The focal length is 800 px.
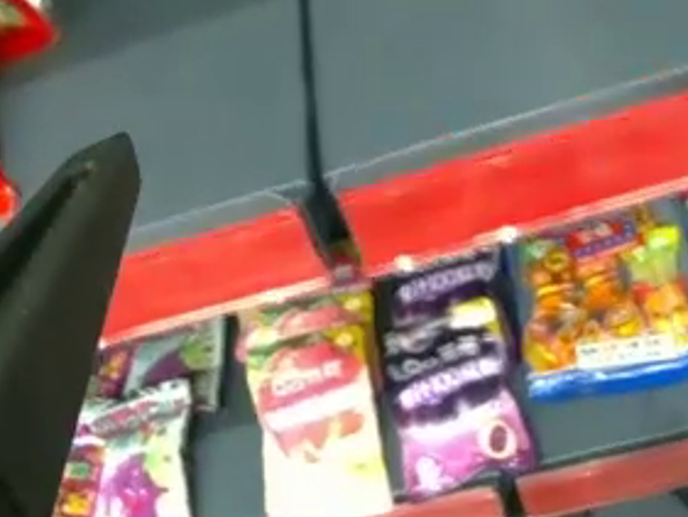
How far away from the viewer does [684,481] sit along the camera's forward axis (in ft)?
2.117

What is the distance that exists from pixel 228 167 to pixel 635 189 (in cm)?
17.6

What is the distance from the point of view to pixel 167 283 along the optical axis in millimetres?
361

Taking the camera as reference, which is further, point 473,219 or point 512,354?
point 512,354

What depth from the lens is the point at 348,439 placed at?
708 mm

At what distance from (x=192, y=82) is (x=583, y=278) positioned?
41.2 centimetres

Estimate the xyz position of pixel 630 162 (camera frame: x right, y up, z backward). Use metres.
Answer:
(0.115, 0.038, -0.311)

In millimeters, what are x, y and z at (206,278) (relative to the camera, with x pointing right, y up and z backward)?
(-59, -9, -357)

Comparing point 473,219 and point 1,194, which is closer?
point 473,219

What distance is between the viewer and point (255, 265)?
1.152 feet

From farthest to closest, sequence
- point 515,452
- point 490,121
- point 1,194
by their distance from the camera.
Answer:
point 515,452 > point 1,194 > point 490,121

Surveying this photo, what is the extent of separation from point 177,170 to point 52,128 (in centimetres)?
9.8

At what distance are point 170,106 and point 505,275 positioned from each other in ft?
1.354

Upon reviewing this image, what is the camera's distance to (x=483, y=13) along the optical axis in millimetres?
354

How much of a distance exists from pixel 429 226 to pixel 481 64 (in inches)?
2.91

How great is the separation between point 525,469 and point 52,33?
1.566 feet

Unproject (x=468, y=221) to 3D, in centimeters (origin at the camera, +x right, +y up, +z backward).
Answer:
(5.3, 1.5, -33.2)

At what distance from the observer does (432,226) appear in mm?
334

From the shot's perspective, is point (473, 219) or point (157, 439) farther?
point (157, 439)

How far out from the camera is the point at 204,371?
2.642 ft

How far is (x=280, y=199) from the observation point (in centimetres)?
34.0

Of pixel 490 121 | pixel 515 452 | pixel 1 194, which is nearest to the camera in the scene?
pixel 490 121

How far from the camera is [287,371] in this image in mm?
745
